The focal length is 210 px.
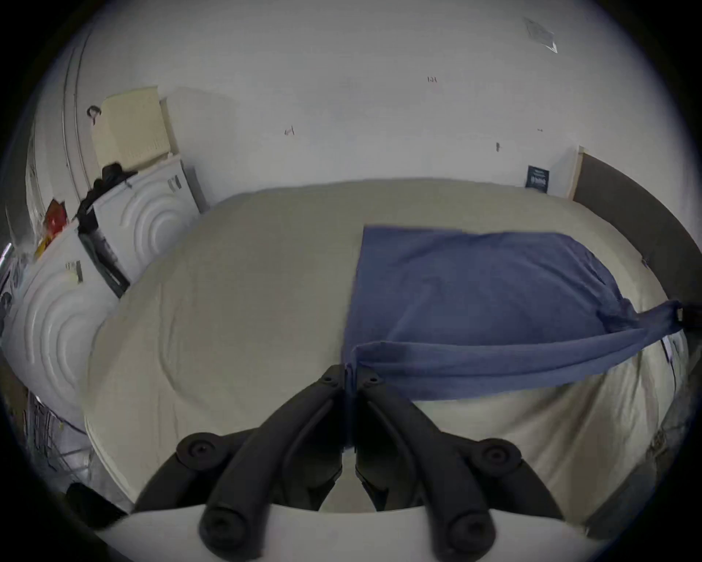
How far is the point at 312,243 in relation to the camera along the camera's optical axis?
1.507 feet

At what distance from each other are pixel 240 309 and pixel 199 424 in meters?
0.205

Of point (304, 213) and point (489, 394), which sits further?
point (304, 213)

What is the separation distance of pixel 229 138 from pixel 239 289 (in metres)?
0.930

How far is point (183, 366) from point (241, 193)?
1006 mm

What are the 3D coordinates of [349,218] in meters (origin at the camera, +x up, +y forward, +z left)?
(0.167, 0.532, 0.005)

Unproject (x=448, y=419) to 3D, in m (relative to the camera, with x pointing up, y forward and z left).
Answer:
(-0.146, 0.173, -0.102)

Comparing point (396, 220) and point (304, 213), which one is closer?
point (396, 220)

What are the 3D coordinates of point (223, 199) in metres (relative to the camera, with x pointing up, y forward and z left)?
(0.452, 0.942, 0.700)

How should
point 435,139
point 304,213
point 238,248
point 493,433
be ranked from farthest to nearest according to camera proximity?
point 435,139
point 304,213
point 238,248
point 493,433

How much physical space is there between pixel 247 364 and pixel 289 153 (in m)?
0.943

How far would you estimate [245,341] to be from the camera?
0.280 meters

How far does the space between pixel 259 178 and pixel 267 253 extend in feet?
2.384

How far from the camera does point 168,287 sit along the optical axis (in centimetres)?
41.1

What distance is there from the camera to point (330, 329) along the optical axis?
282 millimetres

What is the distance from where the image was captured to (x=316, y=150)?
0.824m

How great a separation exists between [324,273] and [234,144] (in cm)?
96.5

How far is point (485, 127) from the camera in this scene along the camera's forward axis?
0.644 metres

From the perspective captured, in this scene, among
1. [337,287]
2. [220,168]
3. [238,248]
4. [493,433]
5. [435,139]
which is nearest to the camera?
[493,433]

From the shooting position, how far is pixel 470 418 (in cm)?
16.9

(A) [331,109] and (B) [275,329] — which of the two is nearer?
(B) [275,329]

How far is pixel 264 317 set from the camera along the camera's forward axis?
31.2cm

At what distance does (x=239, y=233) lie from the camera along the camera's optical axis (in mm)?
561
